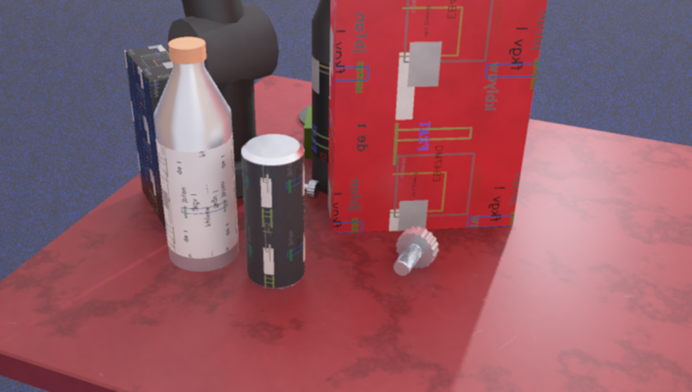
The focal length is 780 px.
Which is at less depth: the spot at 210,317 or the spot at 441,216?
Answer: the spot at 210,317
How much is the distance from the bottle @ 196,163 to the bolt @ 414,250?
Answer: 21.3 cm
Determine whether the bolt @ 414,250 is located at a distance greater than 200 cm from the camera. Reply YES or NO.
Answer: NO
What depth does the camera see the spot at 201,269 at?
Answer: 72.9 cm
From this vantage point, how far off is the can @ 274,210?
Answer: 66.1 cm
